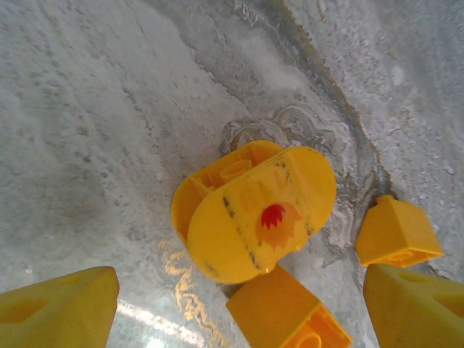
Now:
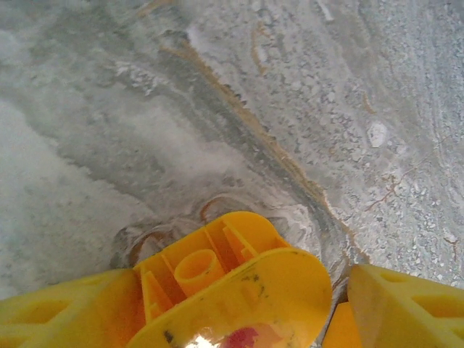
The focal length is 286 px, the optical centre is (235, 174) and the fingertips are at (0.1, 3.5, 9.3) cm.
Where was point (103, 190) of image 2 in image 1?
[219, 91]
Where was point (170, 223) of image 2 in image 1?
[259, 123]
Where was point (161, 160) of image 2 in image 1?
[256, 74]
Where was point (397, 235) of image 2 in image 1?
[410, 160]
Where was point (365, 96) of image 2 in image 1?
[389, 44]
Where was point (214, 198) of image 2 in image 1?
[288, 108]
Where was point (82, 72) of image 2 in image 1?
[214, 4]
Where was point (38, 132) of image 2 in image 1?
[185, 43]
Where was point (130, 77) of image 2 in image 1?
[242, 12]
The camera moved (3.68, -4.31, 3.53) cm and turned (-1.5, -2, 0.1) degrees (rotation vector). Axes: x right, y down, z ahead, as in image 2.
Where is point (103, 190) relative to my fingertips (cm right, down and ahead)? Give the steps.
In image 1: (219, 91)
Lens distortion: small
Corrected for the turn = (219, 91) rotated by (1.5, 2, -0.1) degrees = (229, 83)
Disparity in x = 229 - 103 = 126 px
Pixels from centre = 229 - 235 = -6 px
Depth = (focal length * move right - pixels from centre * move ahead) / disparity = (286 * 3.68 - (-6) * 3.53) / 126 = (1052.48 - (-21.18)) / 126 = 1073.66 / 126 = 8.5 cm
Right of the camera = (x - centre x) * depth / focal length = (103 - 235) * 8.5 / 286 = -3.9 cm
Down from the camera = (y - centre y) * depth / focal length = (190 - 174) * 8.5 / 286 = 0.5 cm
Offset = (right, down, depth) - fingertips = (-3.9, 0.5, 8.5) - (0.1, 3.5, 9.3) = (-4.0, -3.0, -0.8) cm
Between the fingers? no
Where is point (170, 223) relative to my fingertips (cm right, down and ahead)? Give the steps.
In image 1: (259, 123)
Lens distortion: small
Corrected for the turn = (259, 123) rotated by (1.5, 2, -0.1) degrees = (269, 115)
Disparity in y = 115 - 223 = -108 px
Pixels from centre = 115 - 174 = -59 px
Depth = (focal length * move down - pixels from centre * move ahead) / disparity = (286 * (-4.31) - (-59) * 3.53) / (-108) = (-1232.66 - (-208.27)) / (-108) = -1024.39 / (-108) = 9.5 cm
Right of the camera = (x - centre x) * depth / focal length = (170 - 235) * 9.5 / 286 = -2.2 cm
Down from the camera = (y - centre y) * depth / focal length = (223 - 174) * 9.5 / 286 = 1.6 cm
Offset = (right, down, depth) - fingertips = (-2.2, 1.6, 9.5) - (0.1, 3.5, 9.3) = (-2.3, -1.9, 0.2) cm
Between the fingers? maybe
